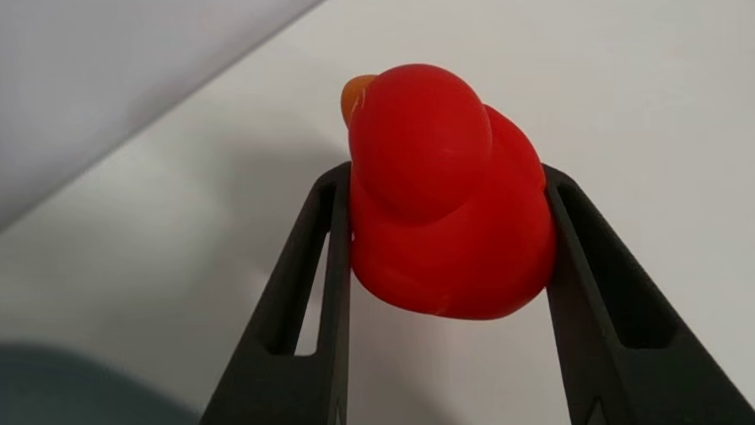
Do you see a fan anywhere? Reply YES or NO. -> NO
